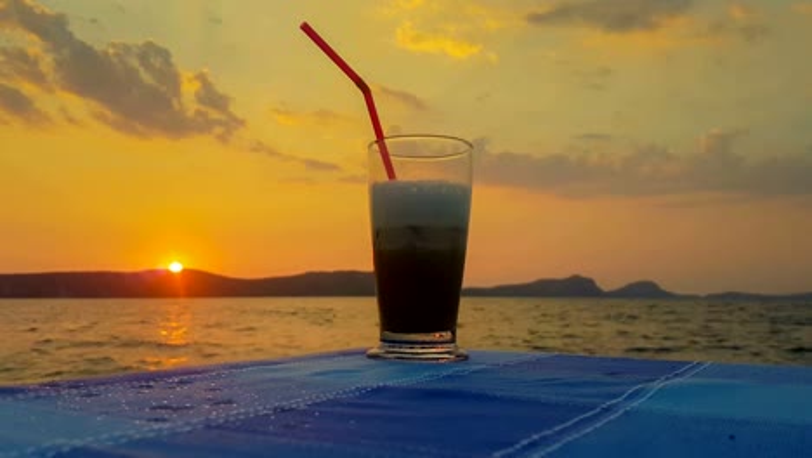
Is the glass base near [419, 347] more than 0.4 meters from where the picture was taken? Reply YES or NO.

YES

